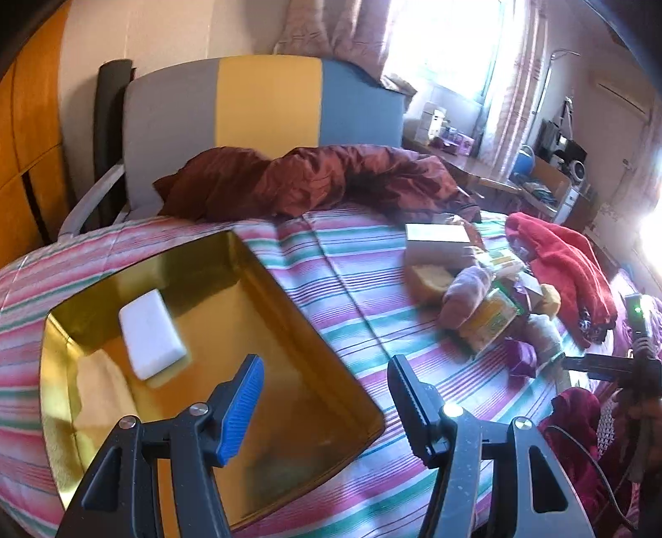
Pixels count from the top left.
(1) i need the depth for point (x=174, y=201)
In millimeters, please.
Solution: 385 millimeters
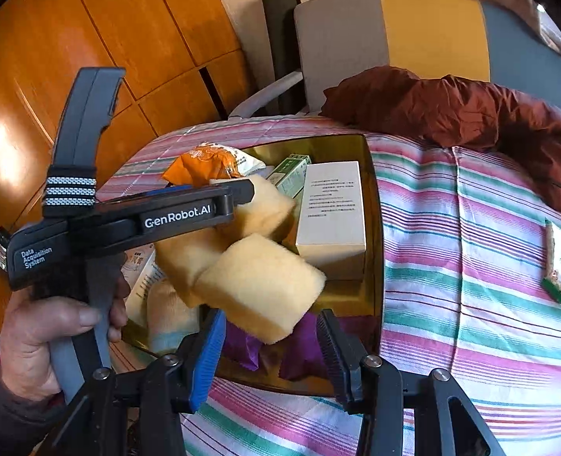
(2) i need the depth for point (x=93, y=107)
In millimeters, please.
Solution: 74 millimeters
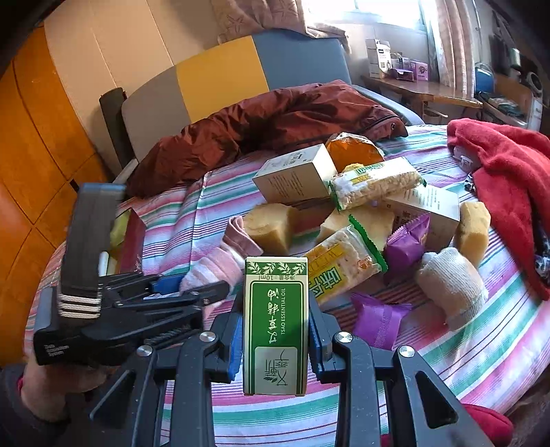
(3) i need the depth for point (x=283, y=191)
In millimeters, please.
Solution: 268 millimeters
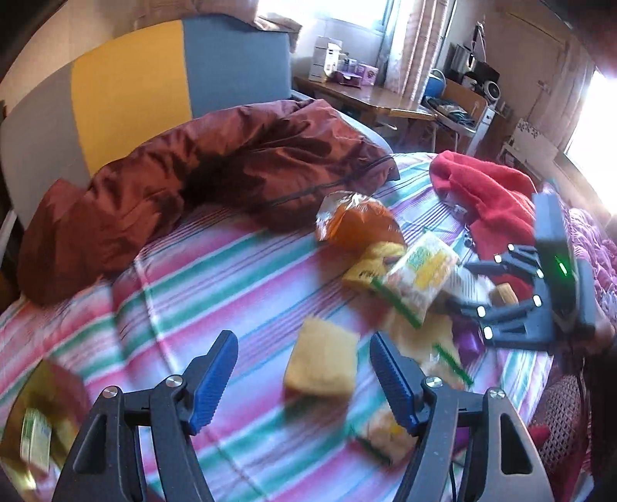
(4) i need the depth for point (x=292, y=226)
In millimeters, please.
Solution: 295 millimeters
